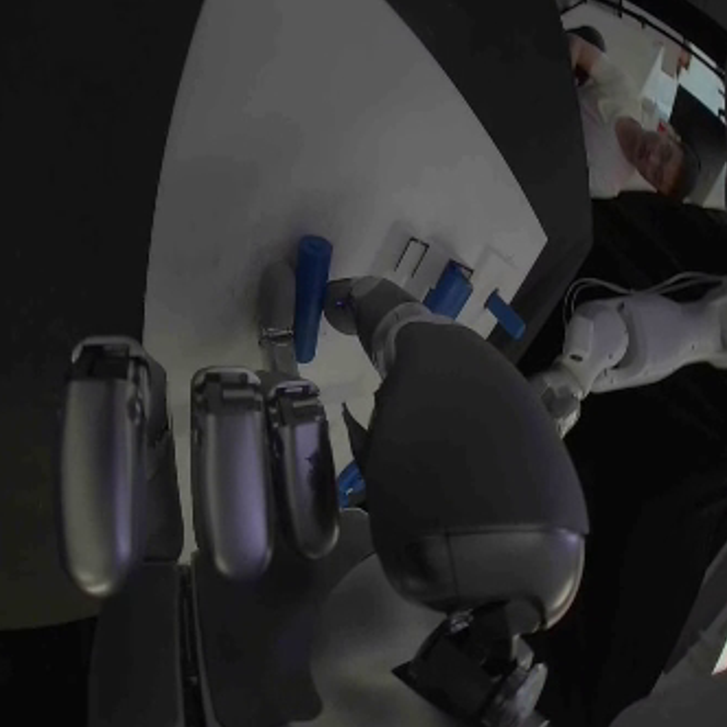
Depth estimate for the point at 379,119, please. Answer: 108 millimetres.
Is the point at 430,16 or the point at 574,152 the nearer one? Answer: The point at 430,16.
Range to the point at 239,101? Answer: 73 millimetres.
What's the camera's distance to the point at 180,423? Answer: 130 millimetres.
Tell me how far into the scene the point at 482,246 sits, measured from the camera. Answer: 224 millimetres.
I'd like to know the distance between the point at 482,246 and the point at 574,152. Answer: 171 millimetres.
Taking 40 millimetres as the threshold, is the point at 274,82 beyond it from the camera? Reply YES or NO. Answer: YES.
